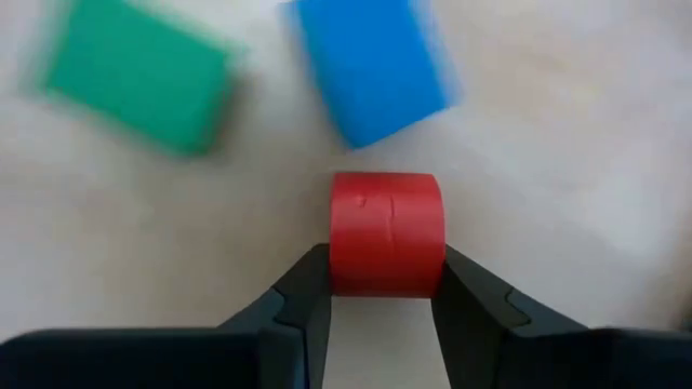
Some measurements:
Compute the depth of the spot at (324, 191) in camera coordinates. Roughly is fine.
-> 4 inches
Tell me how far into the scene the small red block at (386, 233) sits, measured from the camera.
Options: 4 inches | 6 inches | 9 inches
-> 4 inches
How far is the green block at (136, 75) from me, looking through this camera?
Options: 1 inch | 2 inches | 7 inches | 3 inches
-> 3 inches
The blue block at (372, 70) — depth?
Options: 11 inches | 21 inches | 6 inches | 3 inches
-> 3 inches
